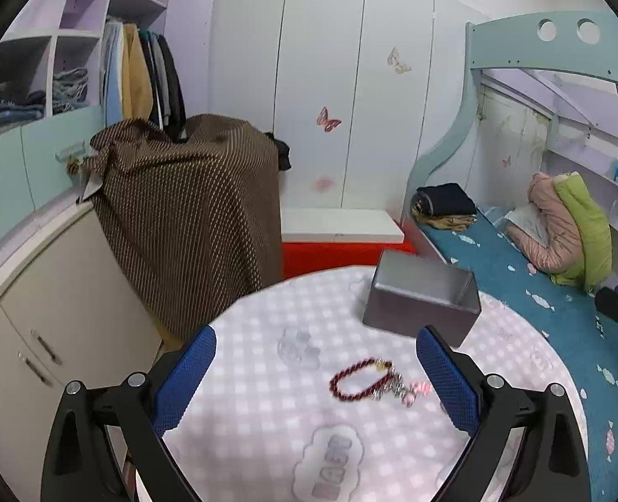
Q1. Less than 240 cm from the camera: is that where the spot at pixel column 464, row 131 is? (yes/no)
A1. yes

